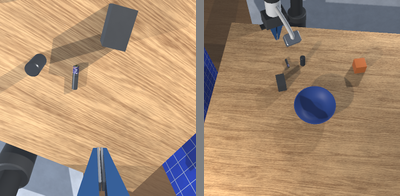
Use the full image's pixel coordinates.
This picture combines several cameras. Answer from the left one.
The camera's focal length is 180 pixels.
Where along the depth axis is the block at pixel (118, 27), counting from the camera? Roughly 24.9 centimeters.
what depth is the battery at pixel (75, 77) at 31.8 centimeters.
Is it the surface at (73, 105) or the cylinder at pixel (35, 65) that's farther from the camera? The farther one is the surface at (73, 105).
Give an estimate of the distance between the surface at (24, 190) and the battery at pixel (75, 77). I get 53.1 centimeters.
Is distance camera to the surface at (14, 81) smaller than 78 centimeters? yes
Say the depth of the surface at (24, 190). Close to 63.4 centimeters.
